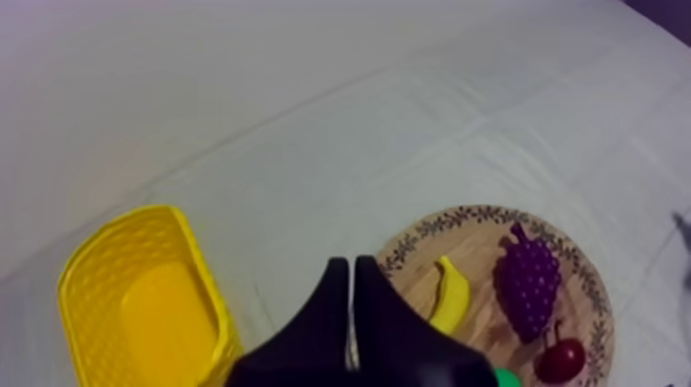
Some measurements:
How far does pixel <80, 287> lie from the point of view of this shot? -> 40.0 centimetres
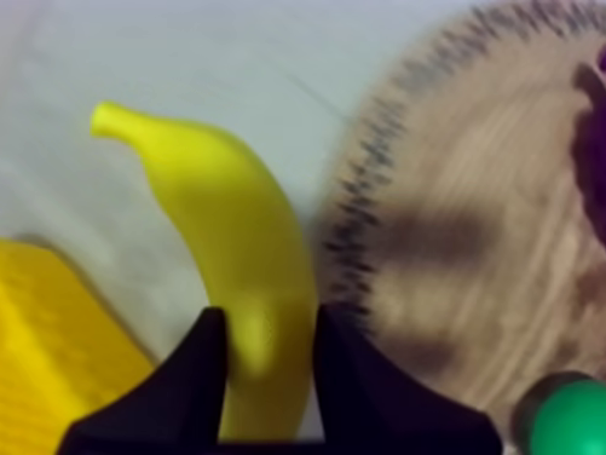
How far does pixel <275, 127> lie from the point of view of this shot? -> 30.4 centimetres
